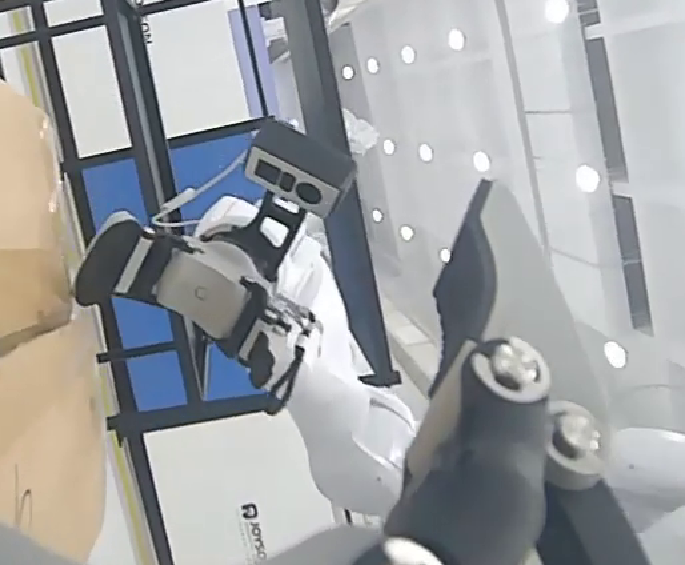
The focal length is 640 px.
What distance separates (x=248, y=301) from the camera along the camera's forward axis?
1.337ft

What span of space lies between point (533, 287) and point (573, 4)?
5.178 metres

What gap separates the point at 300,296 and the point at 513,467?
41.5cm

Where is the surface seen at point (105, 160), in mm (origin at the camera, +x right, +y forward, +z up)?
(-1110, 2897, 563)

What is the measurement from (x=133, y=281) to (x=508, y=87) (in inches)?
201.01

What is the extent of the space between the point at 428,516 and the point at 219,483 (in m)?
3.505

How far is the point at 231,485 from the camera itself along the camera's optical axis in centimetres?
339.4

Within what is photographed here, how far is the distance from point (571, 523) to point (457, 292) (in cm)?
3.6

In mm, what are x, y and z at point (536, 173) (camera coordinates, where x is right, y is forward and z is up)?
(1389, 5069, 803)

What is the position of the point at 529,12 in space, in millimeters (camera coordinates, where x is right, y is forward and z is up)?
(1360, 4782, 1931)

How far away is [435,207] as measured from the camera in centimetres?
597.9

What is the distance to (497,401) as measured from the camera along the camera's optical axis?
0.085 m

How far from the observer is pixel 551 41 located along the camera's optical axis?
4786mm

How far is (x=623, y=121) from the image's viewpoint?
4734 millimetres

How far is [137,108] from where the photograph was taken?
3.527ft

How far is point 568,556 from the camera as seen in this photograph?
91 millimetres

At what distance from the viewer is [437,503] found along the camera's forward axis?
7.7 centimetres

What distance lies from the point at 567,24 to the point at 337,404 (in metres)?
4.851
